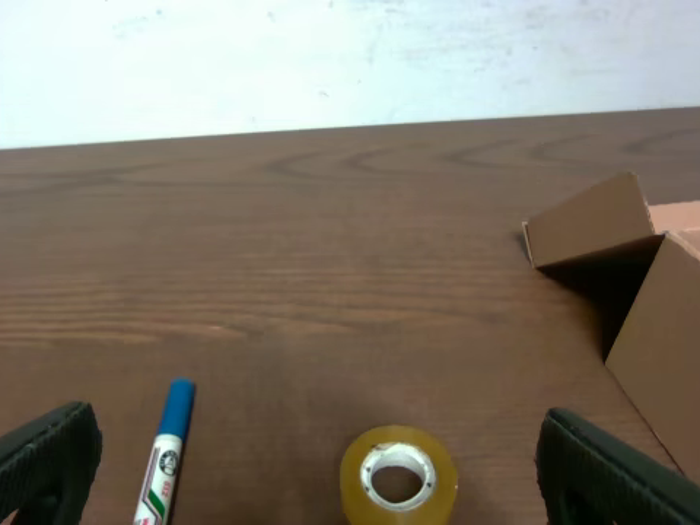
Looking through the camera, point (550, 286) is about 36.4 cm away.
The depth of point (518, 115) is 61.1 cm.
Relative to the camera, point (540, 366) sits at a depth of 30.5 cm.
